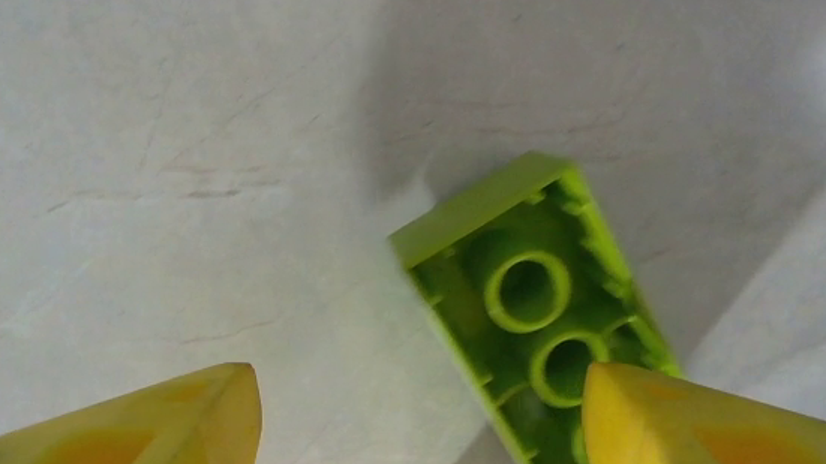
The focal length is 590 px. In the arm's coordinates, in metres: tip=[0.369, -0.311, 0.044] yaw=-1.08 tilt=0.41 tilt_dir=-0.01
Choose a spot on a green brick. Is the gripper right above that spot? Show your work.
Green brick: at (519, 307)
Spot straight below the gripper: (396, 344)
Gap right in the image ~ 0.017 m
Gap up in the image ~ 0.013 m
Image right, in the arm's axes = (cos(yaw), sin(yaw)) = (cos(-1.08), sin(-1.08)) = (0.471, -0.882)
Image up, in the arm's axes = (-sin(yaw), cos(yaw)) = (0.882, 0.471)
Move = gap right * image right + gap up * image up = 0.017 * (0.471, -0.882) + 0.013 * (0.882, 0.471) = (0.019, -0.009) m
Target = tip + move = (0.369, -0.311) + (0.019, -0.009) = (0.388, -0.320) m
Length of the move = sqrt(0.019**2 + (-0.009)**2) = 0.021 m
Lined up (within 0.02 m)? 0.021 >= 0.02, so no
